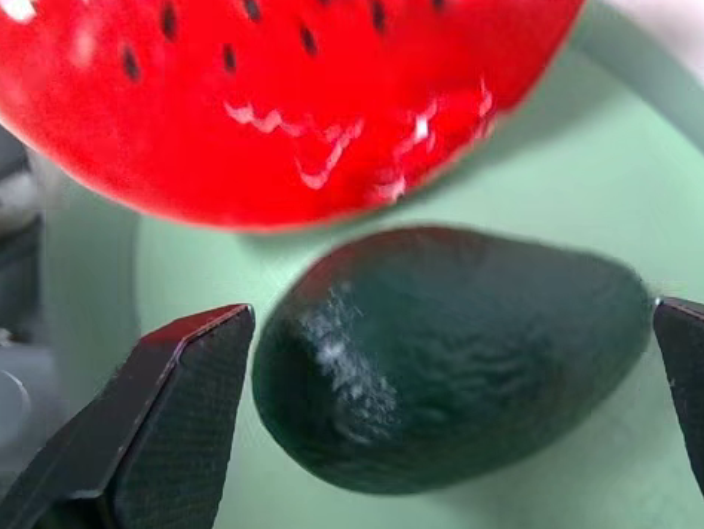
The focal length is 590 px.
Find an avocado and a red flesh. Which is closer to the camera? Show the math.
Avocado: pixel (434, 354), depth ≈ 9.6 cm
Red flesh: pixel (248, 124), depth ≈ 14.0 cm
Compare the depths: 9.6 < 14.0
Closer: avocado
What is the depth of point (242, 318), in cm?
9.3
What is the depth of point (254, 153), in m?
0.144
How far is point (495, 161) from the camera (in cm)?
17.8
